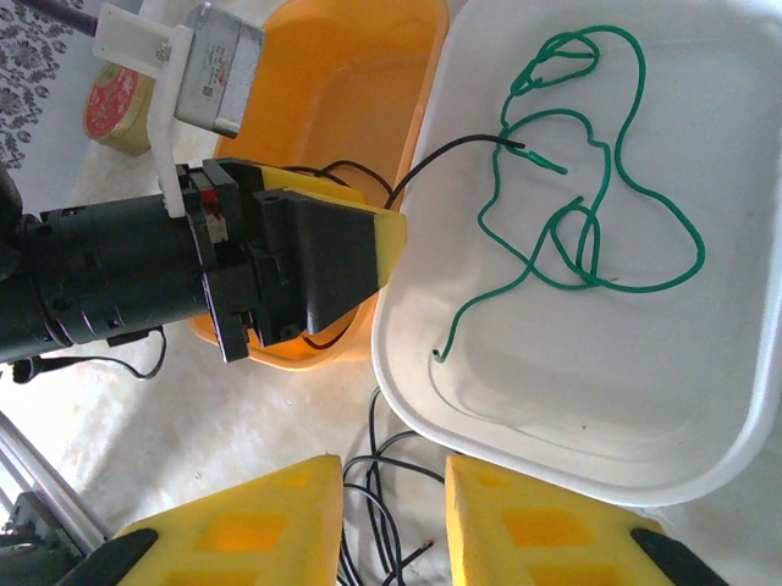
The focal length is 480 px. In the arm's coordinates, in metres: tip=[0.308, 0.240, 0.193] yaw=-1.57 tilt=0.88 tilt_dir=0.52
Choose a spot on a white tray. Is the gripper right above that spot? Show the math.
White tray: pixel (626, 399)
Where the gripper would land: (567, 451)
Error right in the image ≈ 0.026 m
Error up in the image ≈ 0.024 m
Image right, in the arm's axes = (cos(yaw), sin(yaw)) = (cos(-1.57), sin(-1.57)) = (0.001, -1.000)
Image up, in the arm's axes = (-sin(yaw), cos(yaw)) = (1.000, 0.001)
Move = error right * image right + error up * image up = 0.026 * (0.001, -1.000) + 0.024 * (1.000, 0.001) = (0.024, -0.026) m
Goal = tip + move = (0.308, 0.240) + (0.024, -0.026) = (0.332, 0.214) m
Length of the move = sqrt(0.024^2 + (-0.026)^2) = 0.035 m
Lined up (within 0.02 m)? 0.035 >= 0.02, so no
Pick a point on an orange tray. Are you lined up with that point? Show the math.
Orange tray: pixel (346, 70)
Where the gripper would land: (567, 451)
Error right in the image ≈ -0.133 m
Error up in the image ≈ 0.275 m
Image right, in the arm's axes = (cos(yaw), sin(yaw)) = (cos(-1.57), sin(-1.57)) = (0.001, -1.000)
Image up, in the arm's axes = (-sin(yaw), cos(yaw)) = (1.000, 0.001)
Move = error right * image right + error up * image up = -0.133 * (0.001, -1.000) + 0.275 * (1.000, 0.001) = (0.275, 0.133) m
Goal = tip + move = (0.308, 0.240) + (0.275, 0.133) = (0.583, 0.373) m
Length of the move = sqrt(0.275^2 + 0.133^2) = 0.305 m
Lined up (within 0.02 m)? 0.305 >= 0.02, so no
